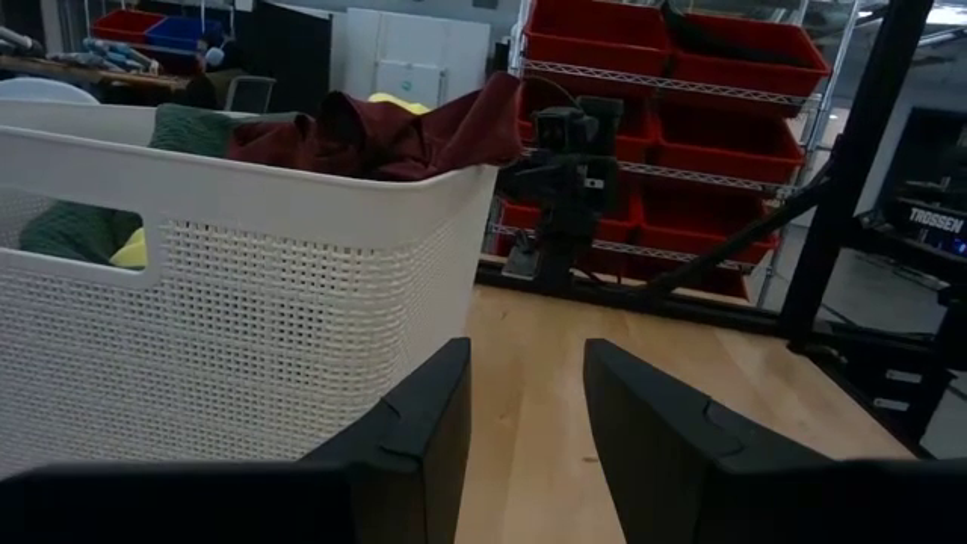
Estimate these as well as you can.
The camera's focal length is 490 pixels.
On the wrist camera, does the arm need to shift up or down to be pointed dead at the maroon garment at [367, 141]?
up

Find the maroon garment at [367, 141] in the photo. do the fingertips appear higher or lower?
lower

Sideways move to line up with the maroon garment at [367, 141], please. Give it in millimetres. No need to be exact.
left by 79 mm

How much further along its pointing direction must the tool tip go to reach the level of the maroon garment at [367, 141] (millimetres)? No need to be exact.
192 mm

